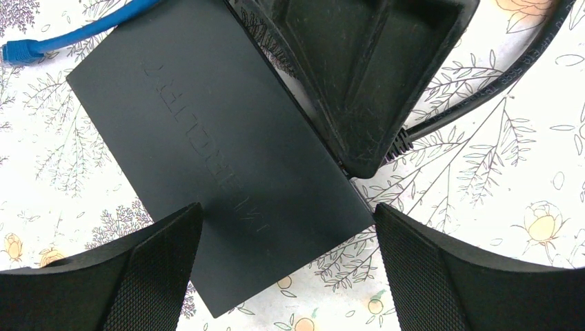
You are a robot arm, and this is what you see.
Point (323, 29) has a depth from the camera of one hundred six millimetres.
Point (152, 247) has a depth from the camera of ninety-four millimetres.
Point (561, 85) has a depth from the camera of one hundred thirty-five millimetres.
Point (214, 309) has a depth from the camera of one hundred fifty-five millimetres.
Point (180, 134) has a depth from the camera of one hundred fifty-five millimetres.
Point (40, 212) has a depth from the camera of two hundred ten millimetres.
The distance of point (40, 212) from point (561, 85) is about three hundred twenty-one millimetres.
